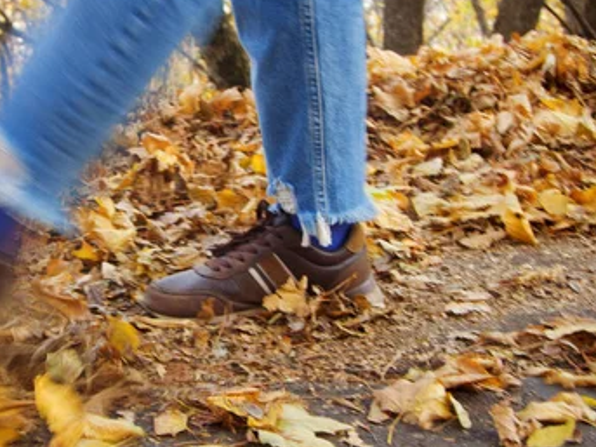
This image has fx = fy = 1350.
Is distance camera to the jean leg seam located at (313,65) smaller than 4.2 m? Yes
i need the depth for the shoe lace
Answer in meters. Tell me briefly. It's 1.89 m away.
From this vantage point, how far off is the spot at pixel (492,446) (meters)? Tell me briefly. 1.47 m or so.
